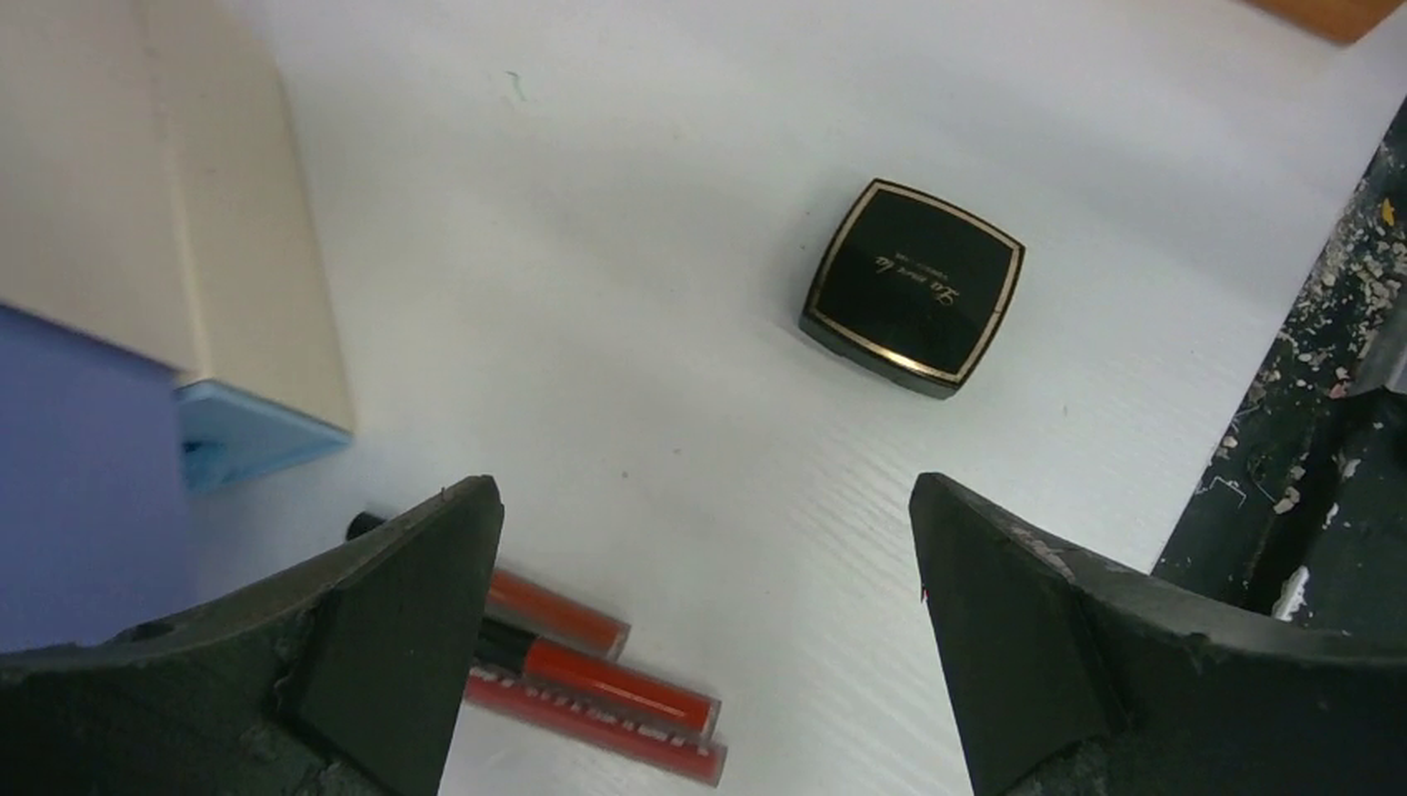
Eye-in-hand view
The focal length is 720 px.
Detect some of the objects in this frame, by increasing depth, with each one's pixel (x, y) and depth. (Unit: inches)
- blue and beige box: [155, 206]; 7.5 in
- red marker: [559, 710]; 9.1 in
- red marker: [498, 644]; 9.3 in
- black square box: [913, 287]; 10.0 in

